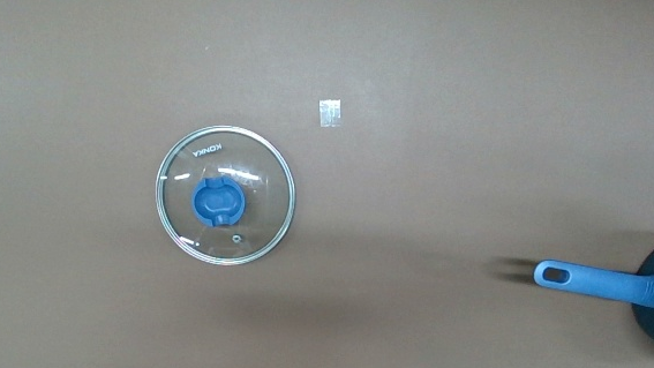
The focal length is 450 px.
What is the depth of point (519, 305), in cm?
56.6
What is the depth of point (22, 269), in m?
0.588
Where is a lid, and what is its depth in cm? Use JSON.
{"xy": [224, 181], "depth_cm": 50.2}
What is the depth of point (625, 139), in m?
0.520
